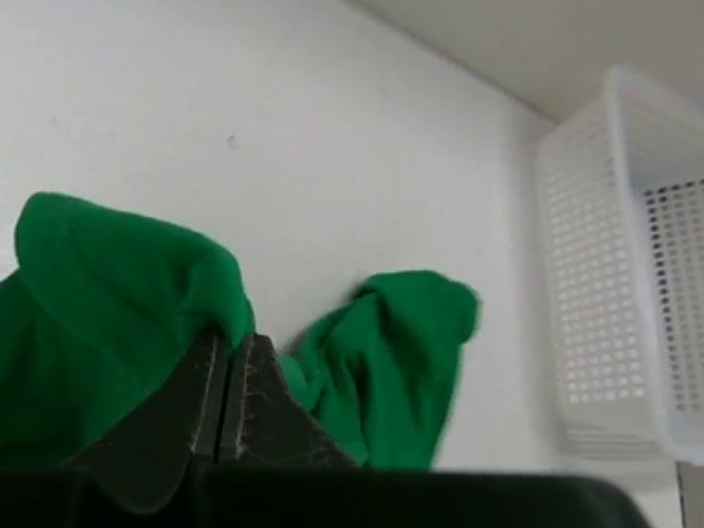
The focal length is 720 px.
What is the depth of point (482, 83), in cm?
69.0
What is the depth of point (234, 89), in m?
0.51
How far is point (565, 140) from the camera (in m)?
0.68
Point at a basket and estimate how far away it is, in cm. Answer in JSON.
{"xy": [620, 223], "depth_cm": 60.5}
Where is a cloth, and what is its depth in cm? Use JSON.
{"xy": [11, 381], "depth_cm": 35.0}
